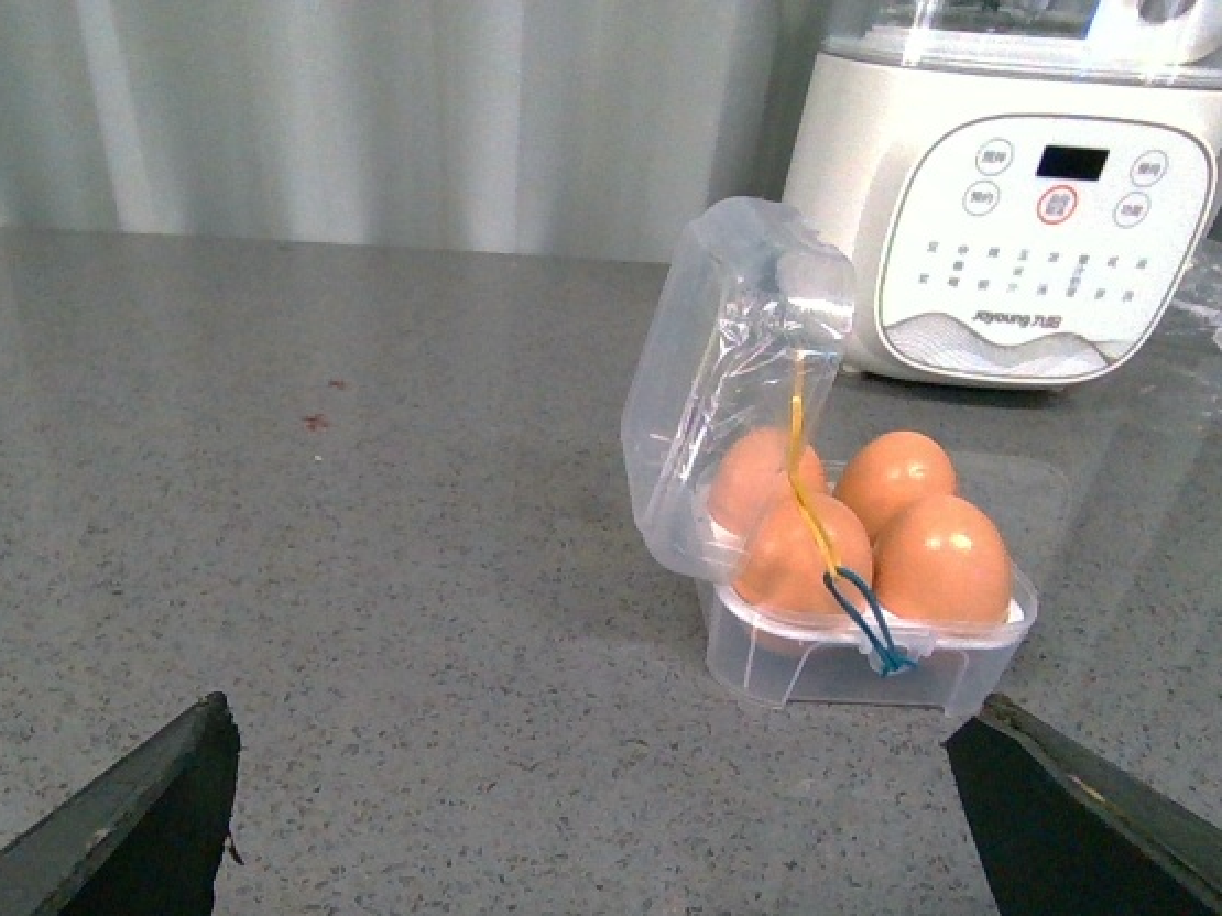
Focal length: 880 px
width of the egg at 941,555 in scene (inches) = 1.5
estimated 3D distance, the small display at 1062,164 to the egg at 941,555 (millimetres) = 293
